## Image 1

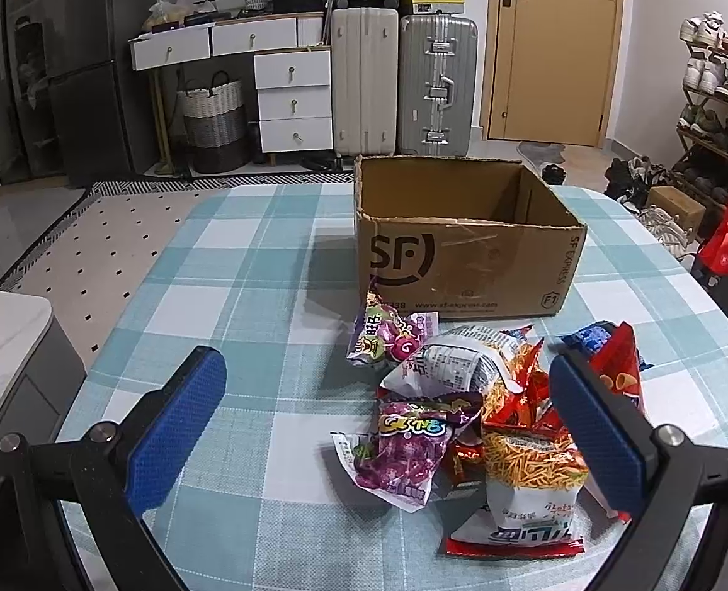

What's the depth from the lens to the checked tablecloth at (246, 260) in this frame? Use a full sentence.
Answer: From where the picture was taken, the checked tablecloth at (246, 260) is about 17.3 inches away.
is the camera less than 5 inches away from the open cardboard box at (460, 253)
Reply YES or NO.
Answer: NO
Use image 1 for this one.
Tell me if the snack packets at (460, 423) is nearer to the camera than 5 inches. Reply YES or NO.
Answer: NO
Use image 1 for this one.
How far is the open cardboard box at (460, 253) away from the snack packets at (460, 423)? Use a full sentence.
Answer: The vector from the open cardboard box at (460, 253) to the snack packets at (460, 423) has a length of 5.8 inches.
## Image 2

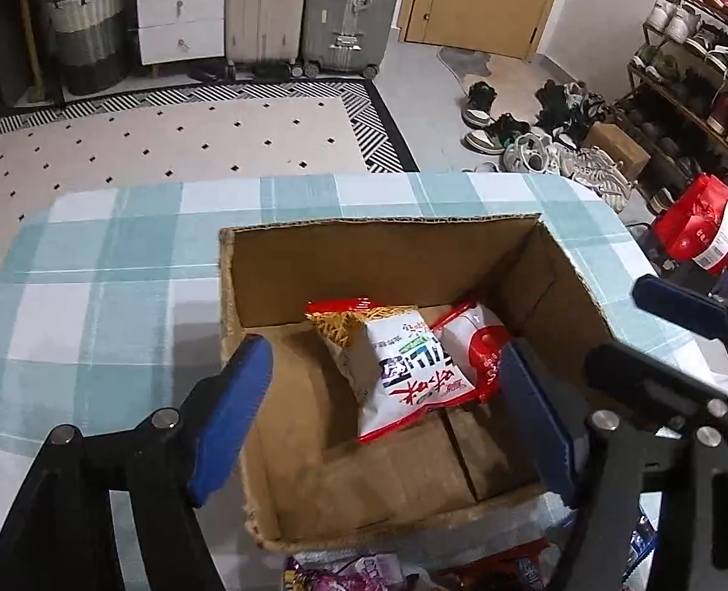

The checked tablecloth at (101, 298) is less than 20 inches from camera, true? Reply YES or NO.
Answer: YES
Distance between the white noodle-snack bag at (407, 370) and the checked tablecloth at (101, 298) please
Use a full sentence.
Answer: A straight line from the white noodle-snack bag at (407, 370) to the checked tablecloth at (101, 298) would be 9.4 inches long.
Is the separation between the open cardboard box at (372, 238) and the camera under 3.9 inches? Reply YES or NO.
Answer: NO
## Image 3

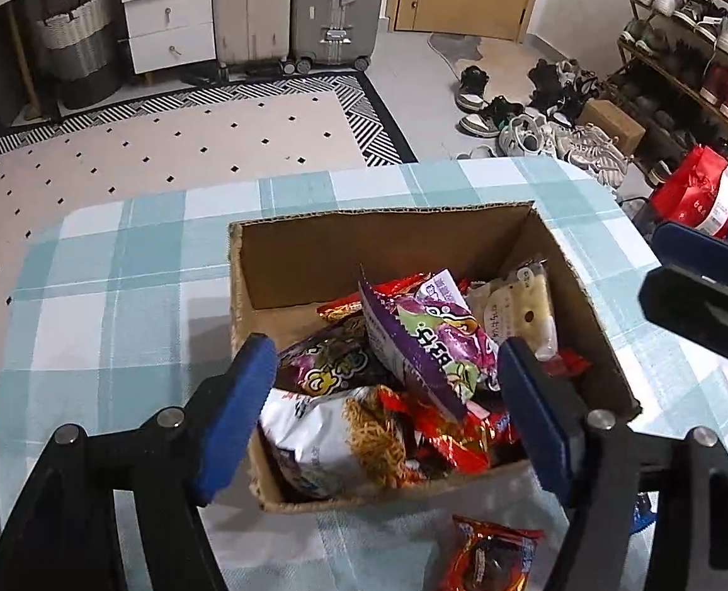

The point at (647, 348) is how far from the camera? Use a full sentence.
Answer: The point at (647, 348) appears at a camera distance of 11.9 inches.
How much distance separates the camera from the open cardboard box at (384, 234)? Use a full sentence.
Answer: Relative to the camera, the open cardboard box at (384, 234) sits at a depth of 9.3 inches.
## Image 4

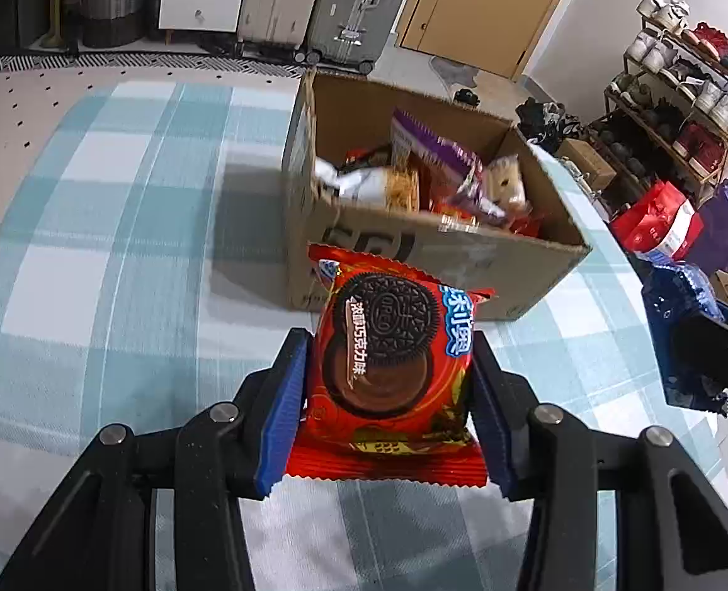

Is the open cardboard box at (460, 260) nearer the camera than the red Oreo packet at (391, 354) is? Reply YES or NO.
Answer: NO
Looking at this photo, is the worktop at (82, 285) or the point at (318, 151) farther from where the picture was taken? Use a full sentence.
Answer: Between the worktop at (82, 285) and the point at (318, 151), the object deeper in the scene is the point at (318, 151).
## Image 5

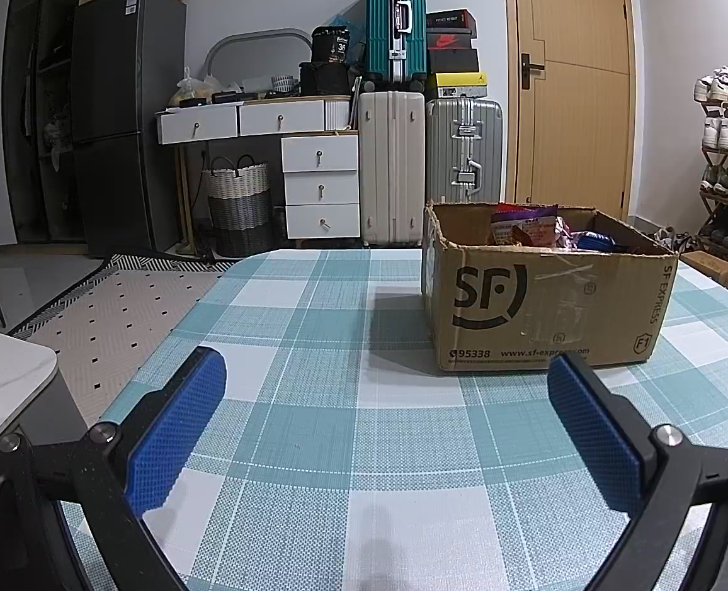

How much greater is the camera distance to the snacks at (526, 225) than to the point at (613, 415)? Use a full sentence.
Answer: Behind the point at (613, 415), at a greater camera distance, sits the snacks at (526, 225), by 8.1 inches.
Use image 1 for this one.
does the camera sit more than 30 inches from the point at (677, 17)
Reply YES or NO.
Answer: YES
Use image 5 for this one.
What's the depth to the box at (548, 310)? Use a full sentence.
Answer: In camera coordinates, the box at (548, 310) has a depth of 10.1 inches.
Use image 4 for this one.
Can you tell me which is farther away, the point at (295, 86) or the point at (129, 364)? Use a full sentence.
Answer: As for the point at (295, 86) and the point at (129, 364), the farther away is the point at (295, 86).
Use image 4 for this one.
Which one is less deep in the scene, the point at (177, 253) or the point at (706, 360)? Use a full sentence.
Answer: Looking at the point at (177, 253) and the point at (706, 360), what sits nearer the lens is the point at (706, 360).
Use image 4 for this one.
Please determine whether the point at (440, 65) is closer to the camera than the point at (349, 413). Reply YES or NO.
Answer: NO
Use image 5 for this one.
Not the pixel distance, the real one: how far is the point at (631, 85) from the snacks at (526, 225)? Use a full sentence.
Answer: Going straight from the point at (631, 85) to the snacks at (526, 225) covers 98.6 inches.
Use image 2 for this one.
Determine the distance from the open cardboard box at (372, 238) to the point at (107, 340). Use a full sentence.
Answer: From the open cardboard box at (372, 238) to the point at (107, 340) it is 8.2 inches.
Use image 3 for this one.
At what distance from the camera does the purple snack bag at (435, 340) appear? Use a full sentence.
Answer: The estimated depth of the purple snack bag at (435, 340) from the camera is 6.8 inches.
